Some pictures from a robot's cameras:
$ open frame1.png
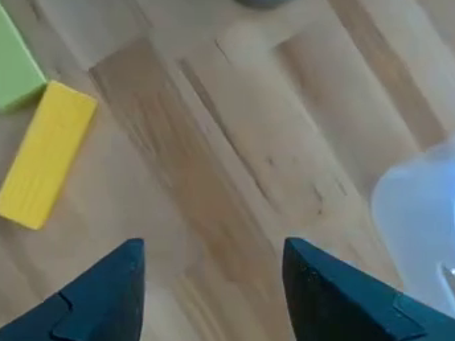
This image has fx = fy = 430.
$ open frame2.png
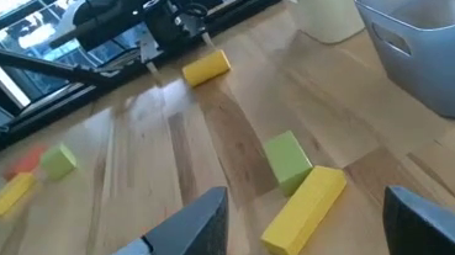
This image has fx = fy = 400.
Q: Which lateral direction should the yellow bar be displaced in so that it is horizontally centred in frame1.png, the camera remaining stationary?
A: right
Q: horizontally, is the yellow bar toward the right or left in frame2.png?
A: left
